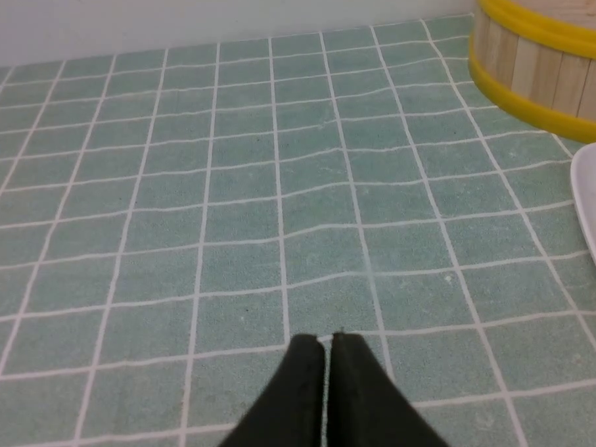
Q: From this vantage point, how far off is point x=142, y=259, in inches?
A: Close to 13.7 inches.
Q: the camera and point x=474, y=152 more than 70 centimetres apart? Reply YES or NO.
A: NO
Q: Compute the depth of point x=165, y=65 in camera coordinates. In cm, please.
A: Approximately 53.8 centimetres.
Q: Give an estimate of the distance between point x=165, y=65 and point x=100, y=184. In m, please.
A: Just about 0.174 metres.
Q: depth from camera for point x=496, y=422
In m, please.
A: Close to 0.249 metres.
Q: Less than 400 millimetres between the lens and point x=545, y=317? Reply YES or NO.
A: YES
